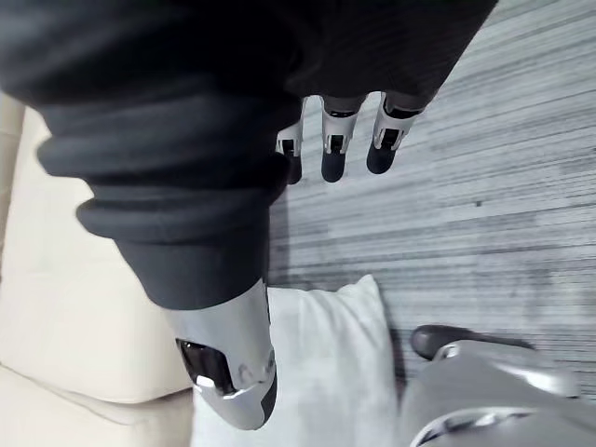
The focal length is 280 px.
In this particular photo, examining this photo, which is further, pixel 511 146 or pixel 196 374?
pixel 511 146

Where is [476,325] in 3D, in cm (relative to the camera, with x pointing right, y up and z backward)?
(32.3, -15.9, -48.9)

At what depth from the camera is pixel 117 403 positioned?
38.5 centimetres

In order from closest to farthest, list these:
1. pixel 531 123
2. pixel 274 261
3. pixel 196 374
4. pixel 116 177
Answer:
pixel 116 177 → pixel 196 374 → pixel 531 123 → pixel 274 261

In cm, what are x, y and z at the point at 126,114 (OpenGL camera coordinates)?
(-2.6, 1.9, -4.4)

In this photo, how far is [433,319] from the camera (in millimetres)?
517

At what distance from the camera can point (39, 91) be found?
0.138 feet

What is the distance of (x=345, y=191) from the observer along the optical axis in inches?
26.12

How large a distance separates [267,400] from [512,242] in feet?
1.854

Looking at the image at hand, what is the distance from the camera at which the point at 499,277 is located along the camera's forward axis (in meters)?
0.487

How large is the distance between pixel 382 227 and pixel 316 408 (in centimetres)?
36.7

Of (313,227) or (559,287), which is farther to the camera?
(313,227)

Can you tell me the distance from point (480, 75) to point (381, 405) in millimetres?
648

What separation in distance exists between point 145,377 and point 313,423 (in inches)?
9.81

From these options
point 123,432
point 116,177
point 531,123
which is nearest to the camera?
point 116,177

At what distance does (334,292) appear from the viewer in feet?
1.852

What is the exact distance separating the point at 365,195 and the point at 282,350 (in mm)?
383

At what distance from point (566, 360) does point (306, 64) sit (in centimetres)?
60.6

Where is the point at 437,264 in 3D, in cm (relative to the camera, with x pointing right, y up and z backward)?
(27.9, -5.6, -53.6)

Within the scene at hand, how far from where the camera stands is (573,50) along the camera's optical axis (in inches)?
19.22

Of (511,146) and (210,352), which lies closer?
(210,352)

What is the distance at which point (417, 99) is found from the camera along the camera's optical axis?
0.103 m

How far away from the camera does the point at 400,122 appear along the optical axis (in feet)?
0.442
